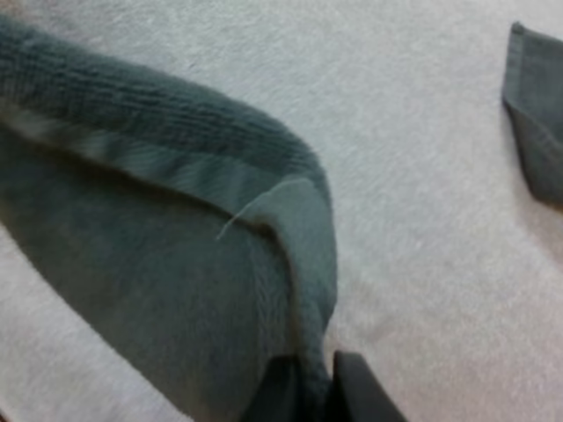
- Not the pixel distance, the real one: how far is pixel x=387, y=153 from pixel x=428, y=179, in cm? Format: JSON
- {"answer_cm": 4.3}
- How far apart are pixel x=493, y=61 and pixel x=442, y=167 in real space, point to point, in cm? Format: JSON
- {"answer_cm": 12.6}
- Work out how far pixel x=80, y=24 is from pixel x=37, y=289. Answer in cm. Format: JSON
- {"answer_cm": 21.6}
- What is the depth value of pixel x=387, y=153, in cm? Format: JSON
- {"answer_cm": 46.6}
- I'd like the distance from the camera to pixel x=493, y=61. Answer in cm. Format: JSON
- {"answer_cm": 51.2}
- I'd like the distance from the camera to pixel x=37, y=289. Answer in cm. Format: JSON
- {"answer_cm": 38.5}
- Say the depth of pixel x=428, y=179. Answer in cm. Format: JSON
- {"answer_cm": 46.7}
